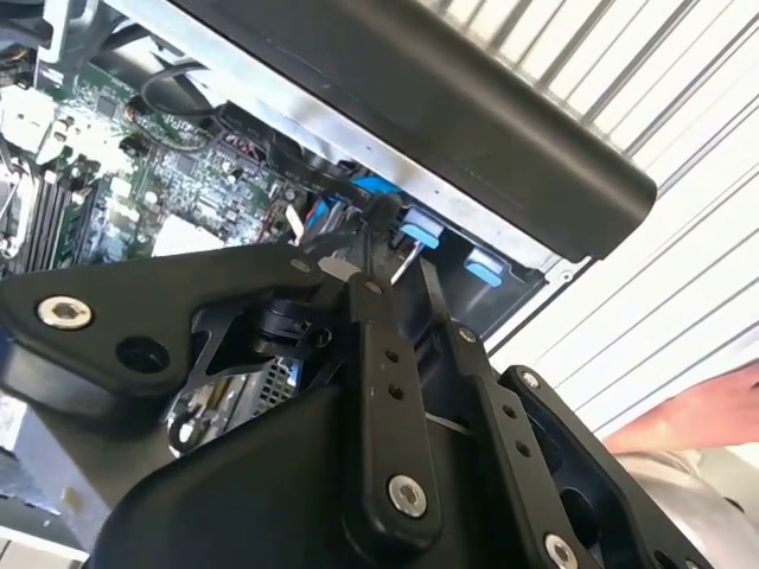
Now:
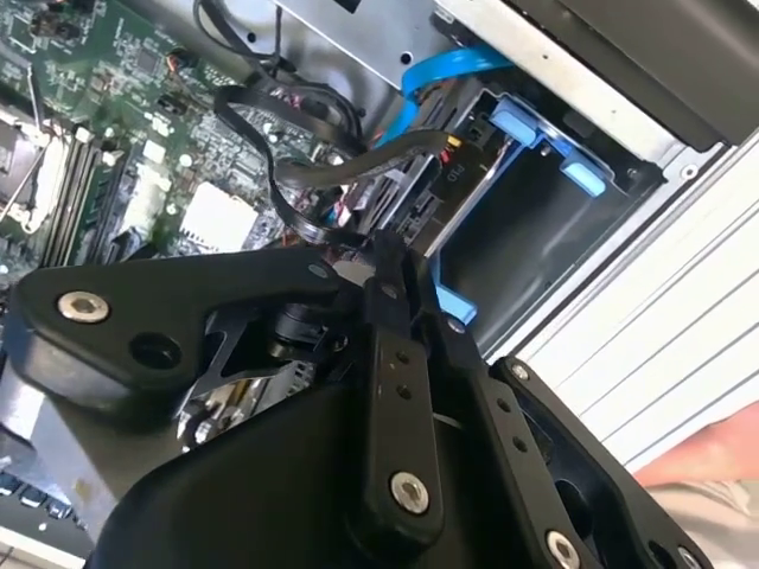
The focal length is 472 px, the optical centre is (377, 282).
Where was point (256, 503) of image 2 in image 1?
on the gripper
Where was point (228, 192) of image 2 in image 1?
[194, 223]
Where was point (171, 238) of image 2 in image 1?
hidden
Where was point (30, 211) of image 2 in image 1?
[7, 239]
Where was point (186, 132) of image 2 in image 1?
[150, 169]
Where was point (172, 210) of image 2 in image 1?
[143, 238]
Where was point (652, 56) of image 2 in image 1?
[527, 194]
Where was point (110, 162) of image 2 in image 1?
[80, 201]
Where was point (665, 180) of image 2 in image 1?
[547, 282]
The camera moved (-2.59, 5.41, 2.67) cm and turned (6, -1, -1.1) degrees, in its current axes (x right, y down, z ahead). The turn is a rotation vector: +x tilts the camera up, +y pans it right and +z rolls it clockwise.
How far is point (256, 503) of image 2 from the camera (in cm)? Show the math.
Same point in image 1: it moves with the camera, so can't triangulate
Depth by eye ≈ 6.4 cm
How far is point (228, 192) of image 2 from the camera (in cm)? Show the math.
Same point in image 1: (194, 223)
Lens distortion: small
With the camera's turn undone = (194, 223) rotated by (-6, 1, 1.1) degrees = (205, 270)
Disparity in y = 270 - 192 = 78 px
Pixels from centre = 270 - 282 = -12 px
Depth = (focal length × move down - pixels from centre × move ahead) / disparity = (472 × 5.41 - (-12) × 2.67) / 78 = (2553.52 - (-32.04)) / 78 = 2585.56 / 78 = 33.1 cm
